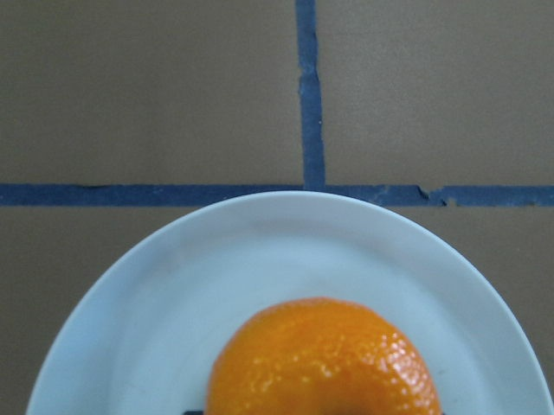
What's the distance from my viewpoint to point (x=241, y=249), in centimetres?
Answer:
17.3
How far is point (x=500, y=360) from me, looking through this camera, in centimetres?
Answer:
16.7
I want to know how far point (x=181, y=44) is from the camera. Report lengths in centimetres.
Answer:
19.8
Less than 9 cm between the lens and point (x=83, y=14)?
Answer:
no
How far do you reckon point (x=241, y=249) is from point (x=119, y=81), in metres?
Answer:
0.101
